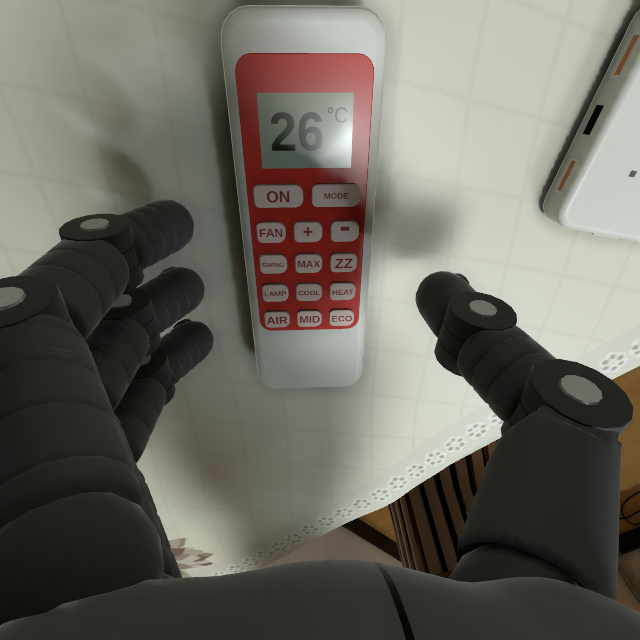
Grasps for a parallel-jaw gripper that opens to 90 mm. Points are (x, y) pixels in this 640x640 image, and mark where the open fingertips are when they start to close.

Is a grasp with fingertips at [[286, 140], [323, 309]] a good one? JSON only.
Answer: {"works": false, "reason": "too_narrow"}

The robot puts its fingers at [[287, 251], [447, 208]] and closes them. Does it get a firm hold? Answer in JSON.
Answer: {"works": false, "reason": "finger_hits_object"}

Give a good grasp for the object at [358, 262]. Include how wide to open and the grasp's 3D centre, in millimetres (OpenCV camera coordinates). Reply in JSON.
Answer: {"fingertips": [[218, 236], [394, 233]], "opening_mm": 72, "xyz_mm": [-5, -35, 156]}

